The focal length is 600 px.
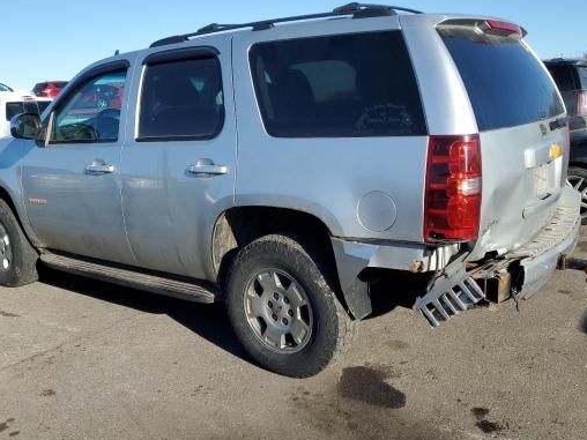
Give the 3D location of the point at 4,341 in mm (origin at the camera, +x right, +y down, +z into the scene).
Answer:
(-2156, 903, 4429)

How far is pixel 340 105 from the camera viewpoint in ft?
10.8

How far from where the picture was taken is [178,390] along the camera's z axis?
361cm

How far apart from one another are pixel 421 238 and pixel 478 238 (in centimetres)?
31

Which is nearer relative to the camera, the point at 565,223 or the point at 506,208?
the point at 506,208

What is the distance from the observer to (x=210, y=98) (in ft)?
12.6

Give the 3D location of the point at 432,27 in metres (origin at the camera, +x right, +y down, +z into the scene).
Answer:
(0.72, -1.01, 3.12)

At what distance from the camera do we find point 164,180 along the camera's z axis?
3.91 m

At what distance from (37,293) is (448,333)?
11.9 feet

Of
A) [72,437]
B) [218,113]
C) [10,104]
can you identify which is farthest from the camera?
[10,104]

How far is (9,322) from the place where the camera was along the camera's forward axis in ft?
15.7

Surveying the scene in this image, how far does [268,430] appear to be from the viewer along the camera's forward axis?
10.4ft

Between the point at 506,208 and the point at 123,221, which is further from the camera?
the point at 123,221

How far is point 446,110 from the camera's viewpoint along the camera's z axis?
2.95 meters

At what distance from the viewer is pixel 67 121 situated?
4821 mm

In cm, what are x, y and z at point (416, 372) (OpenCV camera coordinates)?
(76, 94, 373)

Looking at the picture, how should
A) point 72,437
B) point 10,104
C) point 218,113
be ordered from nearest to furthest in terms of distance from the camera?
point 72,437 → point 218,113 → point 10,104

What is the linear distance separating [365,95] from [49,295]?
367 cm

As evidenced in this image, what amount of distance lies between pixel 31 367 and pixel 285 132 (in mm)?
2331

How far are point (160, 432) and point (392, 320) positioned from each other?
201 cm

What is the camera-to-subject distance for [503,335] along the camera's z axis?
4.19m

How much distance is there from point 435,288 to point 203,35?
2270 mm

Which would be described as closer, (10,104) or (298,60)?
(298,60)
